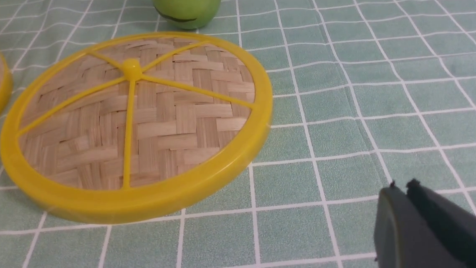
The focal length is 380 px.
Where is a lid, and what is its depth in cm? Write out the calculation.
Pixel: (135, 126)
Opposite edges: (0, 150), (272, 105)
Size in the image = sqrt((272 - 0)^2 + (150 - 105)^2) = 276 px
Physical size ≈ 21.3 cm
Depth = focal length * physical size / size in the image = 380 * 21.3 / 276 = 29.3 cm
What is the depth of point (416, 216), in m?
0.092
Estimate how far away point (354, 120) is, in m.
0.318
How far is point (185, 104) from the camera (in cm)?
29.9
